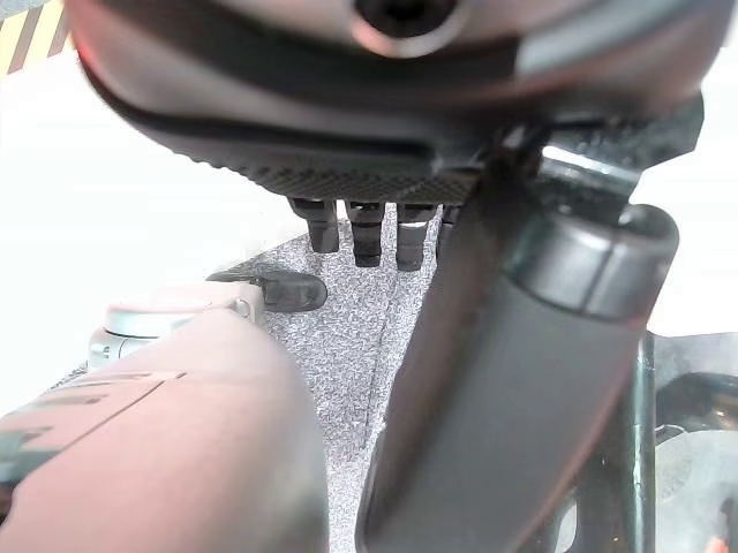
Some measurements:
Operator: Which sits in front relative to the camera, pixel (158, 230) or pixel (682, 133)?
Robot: pixel (682, 133)
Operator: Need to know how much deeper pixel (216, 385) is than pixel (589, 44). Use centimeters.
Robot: 13.2 centimetres
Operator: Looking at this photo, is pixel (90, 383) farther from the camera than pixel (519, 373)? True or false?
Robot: true
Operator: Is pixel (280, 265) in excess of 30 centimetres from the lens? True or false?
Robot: true
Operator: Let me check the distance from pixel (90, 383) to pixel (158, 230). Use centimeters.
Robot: 46.4 centimetres
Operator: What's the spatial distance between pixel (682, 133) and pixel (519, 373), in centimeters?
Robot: 4.8 centimetres
